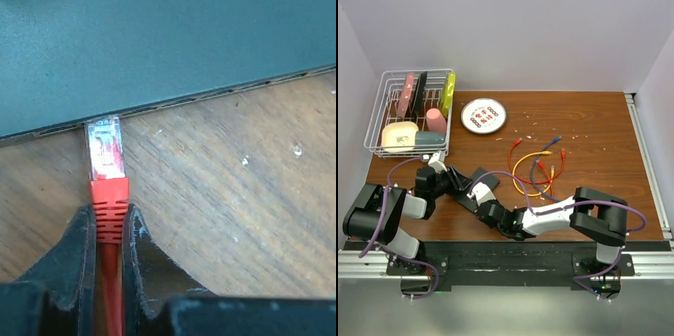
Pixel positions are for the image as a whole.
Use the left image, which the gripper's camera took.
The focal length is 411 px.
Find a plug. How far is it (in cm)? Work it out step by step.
Pixel: (103, 149)
Opposite edges: (91, 183), (128, 180)
Size in pixels = √((128 - 91)² + (183 - 180)²) = 37 px
True size ≈ 1.2 cm
Depth = focal length × true size / size in pixels = 411 × 1.2 / 37 = 13.3 cm
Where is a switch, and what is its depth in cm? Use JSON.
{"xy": [168, 5], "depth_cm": 13.1}
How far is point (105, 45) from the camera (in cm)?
12.8
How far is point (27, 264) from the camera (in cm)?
15.0
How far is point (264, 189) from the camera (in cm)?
16.0
